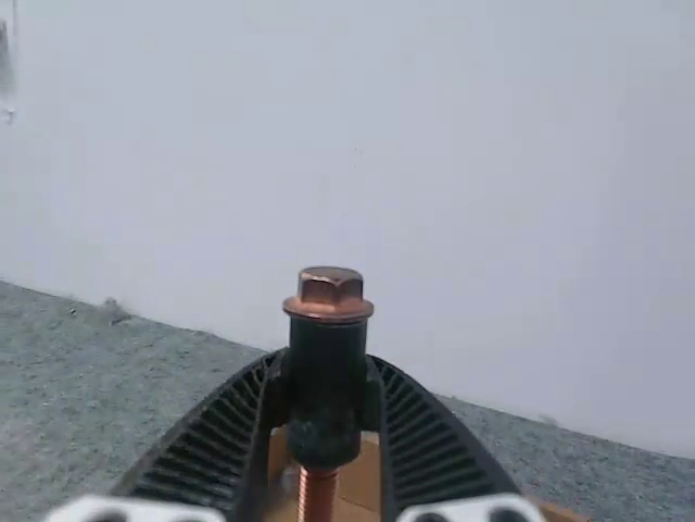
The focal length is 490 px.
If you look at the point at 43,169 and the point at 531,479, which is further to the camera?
the point at 43,169

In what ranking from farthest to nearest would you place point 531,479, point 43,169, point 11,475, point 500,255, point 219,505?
point 43,169 → point 500,255 → point 531,479 → point 11,475 → point 219,505

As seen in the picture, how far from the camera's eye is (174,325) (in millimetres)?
454

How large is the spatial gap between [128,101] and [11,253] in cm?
21.9

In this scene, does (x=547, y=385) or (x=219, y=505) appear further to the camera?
(x=547, y=385)

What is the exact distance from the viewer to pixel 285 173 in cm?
38.5

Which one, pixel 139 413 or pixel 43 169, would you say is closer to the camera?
pixel 139 413

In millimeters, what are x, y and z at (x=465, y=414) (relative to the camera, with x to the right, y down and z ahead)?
(80, 115, 367)

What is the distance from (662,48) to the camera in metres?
0.291

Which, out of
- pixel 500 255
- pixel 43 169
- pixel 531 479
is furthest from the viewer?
pixel 43 169

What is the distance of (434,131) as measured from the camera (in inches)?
13.49

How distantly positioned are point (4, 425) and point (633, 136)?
43.5cm

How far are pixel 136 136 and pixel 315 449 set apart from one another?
15.20 inches

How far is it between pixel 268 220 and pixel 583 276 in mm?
239

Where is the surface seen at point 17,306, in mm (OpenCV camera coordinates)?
(-337, 44, 485)

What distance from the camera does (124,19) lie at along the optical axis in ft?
1.317

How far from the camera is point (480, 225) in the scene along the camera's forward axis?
347 millimetres

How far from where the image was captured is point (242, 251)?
1.352 ft

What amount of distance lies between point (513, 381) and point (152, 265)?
0.323m

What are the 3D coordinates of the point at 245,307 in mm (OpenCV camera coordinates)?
(-97, 39, 423)

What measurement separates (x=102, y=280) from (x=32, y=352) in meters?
0.092

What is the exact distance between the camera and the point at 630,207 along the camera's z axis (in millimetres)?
316

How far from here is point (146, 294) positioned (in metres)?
0.454
